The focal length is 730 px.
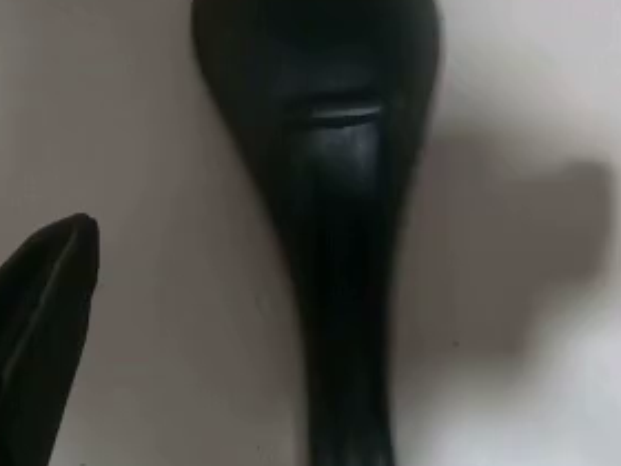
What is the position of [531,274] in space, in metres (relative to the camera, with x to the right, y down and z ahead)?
(0.047, 0.009, 0.154)

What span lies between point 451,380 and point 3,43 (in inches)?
4.64

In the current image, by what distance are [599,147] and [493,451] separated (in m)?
0.070

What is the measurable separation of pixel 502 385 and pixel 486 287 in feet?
0.072

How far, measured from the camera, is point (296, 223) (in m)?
0.143

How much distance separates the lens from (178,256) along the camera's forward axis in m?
0.154

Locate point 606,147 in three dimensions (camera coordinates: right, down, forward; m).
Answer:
(0.062, -0.018, 0.152)

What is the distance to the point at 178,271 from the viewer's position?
154 millimetres

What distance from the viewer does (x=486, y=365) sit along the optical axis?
0.156 meters

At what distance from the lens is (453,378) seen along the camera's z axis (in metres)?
0.157

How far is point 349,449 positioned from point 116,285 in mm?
60

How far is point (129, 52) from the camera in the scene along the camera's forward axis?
15.2 centimetres

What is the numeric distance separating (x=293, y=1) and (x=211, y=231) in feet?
0.162

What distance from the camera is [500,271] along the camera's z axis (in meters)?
0.154

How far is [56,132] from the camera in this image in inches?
6.01

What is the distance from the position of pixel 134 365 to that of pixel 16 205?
4.2cm

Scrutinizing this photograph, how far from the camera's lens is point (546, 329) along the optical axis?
15.5 centimetres

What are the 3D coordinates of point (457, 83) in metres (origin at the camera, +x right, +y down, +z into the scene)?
(0.031, -0.031, 0.152)
